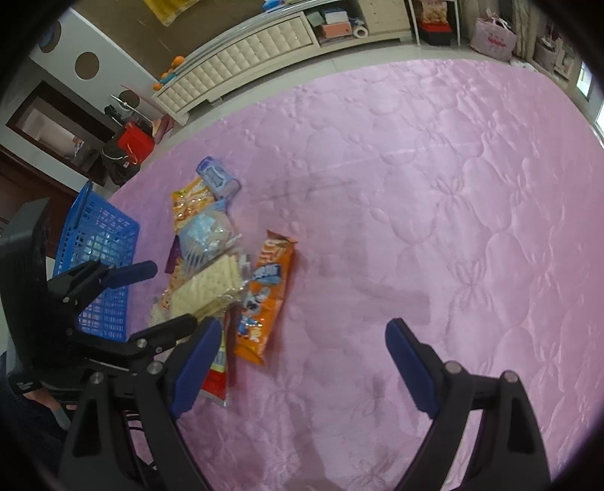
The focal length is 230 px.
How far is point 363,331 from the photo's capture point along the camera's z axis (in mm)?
154

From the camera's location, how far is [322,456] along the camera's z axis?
0.133m

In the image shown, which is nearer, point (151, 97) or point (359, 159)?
point (359, 159)

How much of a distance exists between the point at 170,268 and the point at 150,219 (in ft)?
0.446

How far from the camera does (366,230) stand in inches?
6.82

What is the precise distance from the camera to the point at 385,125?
193 millimetres

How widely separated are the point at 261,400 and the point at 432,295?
15.8 centimetres

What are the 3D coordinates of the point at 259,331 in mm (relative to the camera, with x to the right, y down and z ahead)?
(-33, 56, 167)

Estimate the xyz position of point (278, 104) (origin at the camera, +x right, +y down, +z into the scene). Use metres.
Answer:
(-0.033, -0.209, 0.266)

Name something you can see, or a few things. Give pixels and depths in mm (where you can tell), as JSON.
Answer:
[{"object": "cream cabinet", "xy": [245, 53]}, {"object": "orange biscuit pack", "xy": [264, 295], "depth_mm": 177}]

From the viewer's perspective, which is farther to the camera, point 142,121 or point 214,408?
point 142,121

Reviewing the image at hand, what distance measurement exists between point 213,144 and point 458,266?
0.337 meters

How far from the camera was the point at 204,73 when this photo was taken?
38.27 inches

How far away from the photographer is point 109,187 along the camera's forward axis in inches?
70.24

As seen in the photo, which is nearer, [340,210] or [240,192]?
[340,210]

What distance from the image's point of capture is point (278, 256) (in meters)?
0.182

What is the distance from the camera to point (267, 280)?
0.178m

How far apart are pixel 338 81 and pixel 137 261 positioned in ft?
1.281
